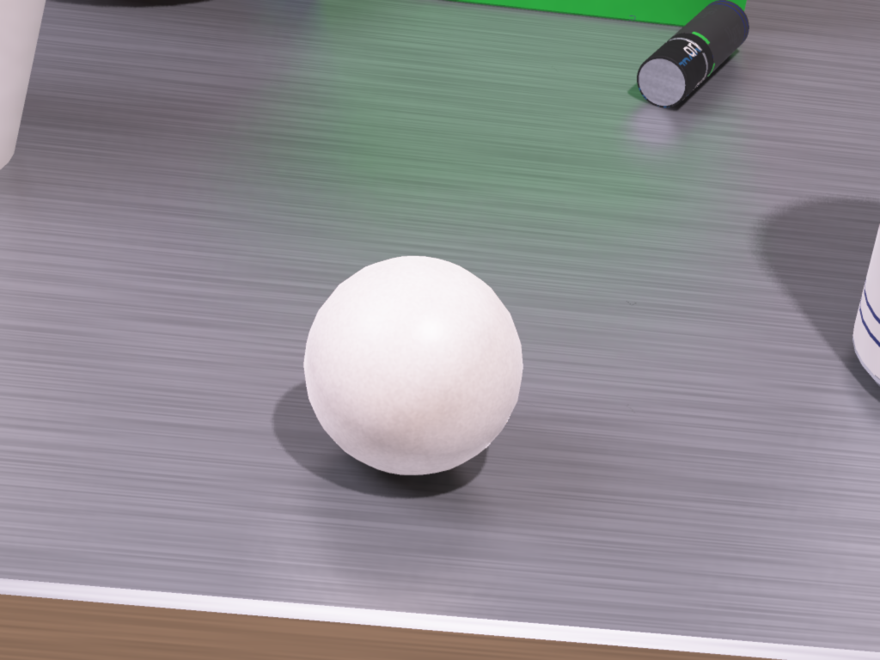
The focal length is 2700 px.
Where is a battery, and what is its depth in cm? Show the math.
Pixel: (693, 53)
Opposite edges: (675, 33), (710, 72)
Apparent size = √((710 - 675)² + (72 - 33)²) = 52 px
Physical size ≈ 1.4 cm
Distance from the camera = focal length × physical size / apparent size = 2700 × 1.4 / 52 = 72.7 cm
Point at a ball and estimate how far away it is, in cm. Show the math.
Pixel: (413, 365)
Opposite edges: (364, 463), (462, 267)
Apparent size = √((462 - 364)² + (463 - 267)²) = 219 px
Physical size ≈ 4.2 cm
Distance from the camera = focal length × physical size / apparent size = 2700 × 4.2 / 219 = 51.8 cm
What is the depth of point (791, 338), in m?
0.606
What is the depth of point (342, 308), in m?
0.516
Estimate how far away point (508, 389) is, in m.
0.518
